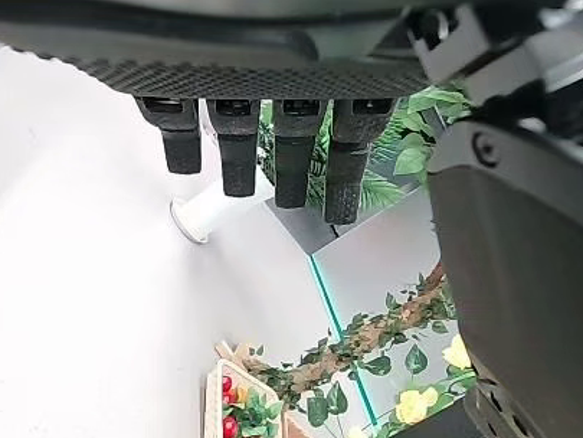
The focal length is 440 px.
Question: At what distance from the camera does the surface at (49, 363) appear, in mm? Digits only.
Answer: 859

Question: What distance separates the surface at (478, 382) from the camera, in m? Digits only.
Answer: 0.093

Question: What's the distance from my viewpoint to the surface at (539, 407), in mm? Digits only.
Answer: 73

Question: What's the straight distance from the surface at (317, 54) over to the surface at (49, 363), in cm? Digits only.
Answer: 99.7

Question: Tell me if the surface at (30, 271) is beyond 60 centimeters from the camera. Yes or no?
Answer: yes

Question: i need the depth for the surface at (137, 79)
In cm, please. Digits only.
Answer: 7.4

